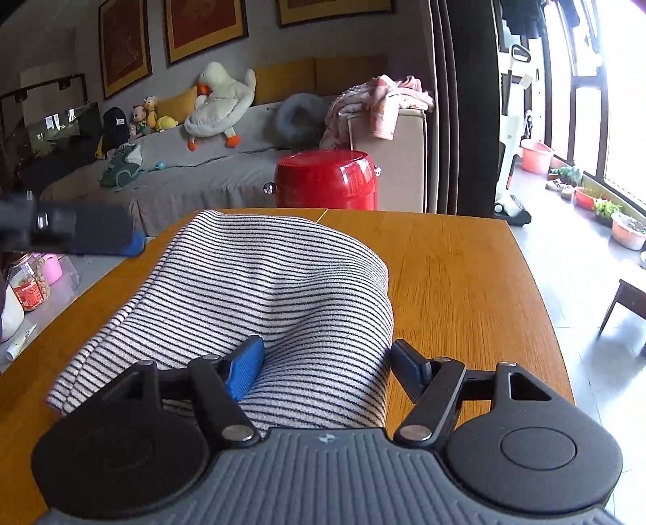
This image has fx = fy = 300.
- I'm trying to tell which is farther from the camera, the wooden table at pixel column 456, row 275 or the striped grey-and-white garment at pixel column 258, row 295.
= wooden table
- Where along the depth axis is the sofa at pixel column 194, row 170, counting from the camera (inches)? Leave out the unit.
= 54.4
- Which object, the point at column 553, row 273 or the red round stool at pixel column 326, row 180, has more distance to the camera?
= point at column 553, row 273
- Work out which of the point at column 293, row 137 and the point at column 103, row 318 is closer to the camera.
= point at column 103, row 318
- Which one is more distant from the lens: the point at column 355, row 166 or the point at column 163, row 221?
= point at column 163, row 221
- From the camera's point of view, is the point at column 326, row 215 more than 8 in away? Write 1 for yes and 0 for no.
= 1
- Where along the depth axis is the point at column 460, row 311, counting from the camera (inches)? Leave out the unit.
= 9.2
